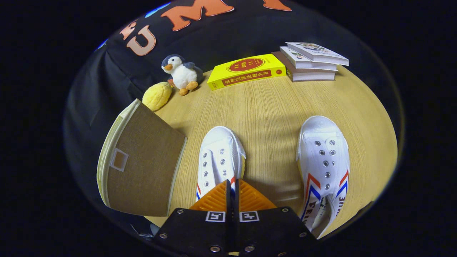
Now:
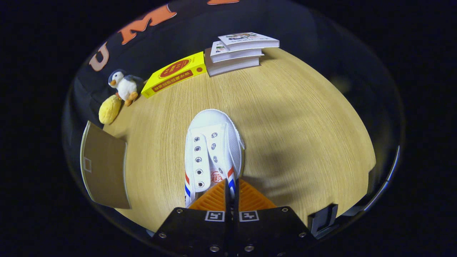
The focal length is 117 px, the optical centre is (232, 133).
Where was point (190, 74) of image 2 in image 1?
[269, 74]
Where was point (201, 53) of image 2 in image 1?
[272, 55]
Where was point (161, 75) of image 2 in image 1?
[231, 69]
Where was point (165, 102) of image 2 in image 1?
[243, 98]
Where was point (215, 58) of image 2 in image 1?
[298, 64]
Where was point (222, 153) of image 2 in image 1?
[345, 161]
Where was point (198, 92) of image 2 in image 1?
[287, 95]
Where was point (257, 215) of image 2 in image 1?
on the gripper
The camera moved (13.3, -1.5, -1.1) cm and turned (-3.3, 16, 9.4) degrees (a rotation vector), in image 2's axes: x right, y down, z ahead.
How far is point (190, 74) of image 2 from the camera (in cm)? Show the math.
Match in image 1: (269, 74)
Lens distortion: too large to triangulate
Estimated depth ~ 33.2 cm
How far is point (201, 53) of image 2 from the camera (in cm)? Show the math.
Match in image 1: (272, 55)
Lens distortion: too large to triangulate
Estimated depth ~ 36.5 cm
